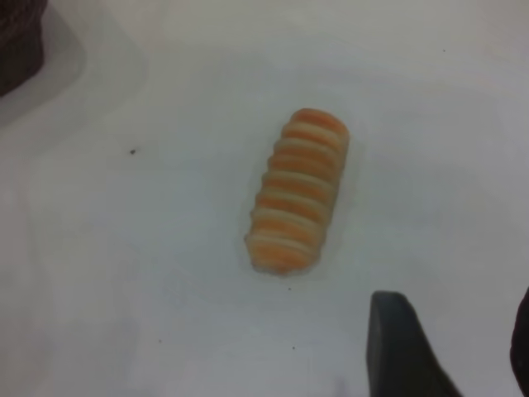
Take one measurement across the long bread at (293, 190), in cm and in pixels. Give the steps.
Physical size ~ 6.3 cm
Edge pixels: (261, 182), (335, 202)
Size in the image = sqrt((335 - 261)**2 + (202 - 182)**2) = 77 px
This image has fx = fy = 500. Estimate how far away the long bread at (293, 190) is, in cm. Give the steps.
Distance from the camera = focal length * physical size / size in the image = 500 * 6.3 / 77 = 40.9 cm
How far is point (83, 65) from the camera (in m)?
0.496
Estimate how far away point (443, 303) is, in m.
0.401
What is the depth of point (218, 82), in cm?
48.5
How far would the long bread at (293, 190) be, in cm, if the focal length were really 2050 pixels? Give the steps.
Distance from the camera = focal length * physical size / size in the image = 2050 * 6.3 / 77 = 167.7 cm
